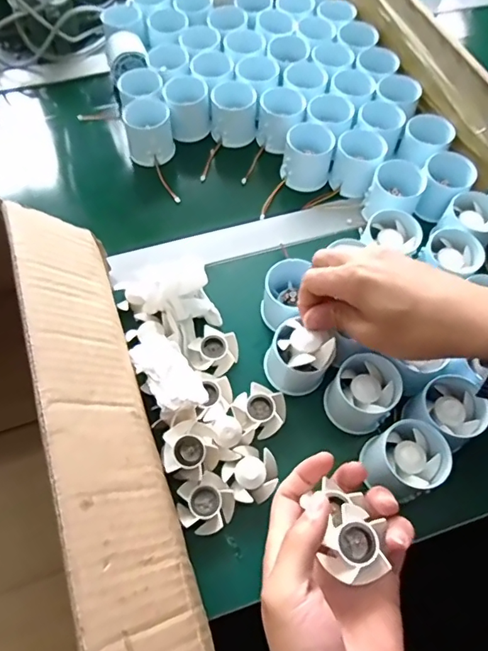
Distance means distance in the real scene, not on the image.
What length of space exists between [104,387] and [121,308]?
0.127 metres

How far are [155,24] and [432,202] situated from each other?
42.5cm

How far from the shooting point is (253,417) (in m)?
0.408

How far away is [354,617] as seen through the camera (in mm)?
287

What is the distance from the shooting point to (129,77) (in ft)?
1.877

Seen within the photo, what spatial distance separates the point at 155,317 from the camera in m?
0.451

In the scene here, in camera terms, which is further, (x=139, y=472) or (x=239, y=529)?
(x=239, y=529)

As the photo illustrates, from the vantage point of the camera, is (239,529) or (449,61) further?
(449,61)

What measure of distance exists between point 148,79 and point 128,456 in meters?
0.455

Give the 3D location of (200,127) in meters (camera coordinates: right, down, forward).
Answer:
(-0.053, -0.239, 0.585)

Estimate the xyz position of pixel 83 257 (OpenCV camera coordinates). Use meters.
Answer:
(-0.136, -0.057, 0.408)

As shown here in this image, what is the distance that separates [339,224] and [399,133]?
134 mm

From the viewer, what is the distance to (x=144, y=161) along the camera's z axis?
564 millimetres

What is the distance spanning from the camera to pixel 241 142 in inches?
23.17

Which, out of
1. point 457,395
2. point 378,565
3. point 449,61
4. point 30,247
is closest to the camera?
point 378,565

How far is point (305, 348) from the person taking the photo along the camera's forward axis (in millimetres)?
384

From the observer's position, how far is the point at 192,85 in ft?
1.863

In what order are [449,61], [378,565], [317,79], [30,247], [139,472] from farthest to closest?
[317,79] → [449,61] → [30,247] → [139,472] → [378,565]

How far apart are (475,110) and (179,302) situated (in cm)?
37.0

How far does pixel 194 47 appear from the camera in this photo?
60.5 cm

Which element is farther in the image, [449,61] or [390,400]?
[449,61]

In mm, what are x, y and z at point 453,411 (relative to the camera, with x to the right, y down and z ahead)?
(165, 68, 388)

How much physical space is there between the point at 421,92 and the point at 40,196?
24.95 inches
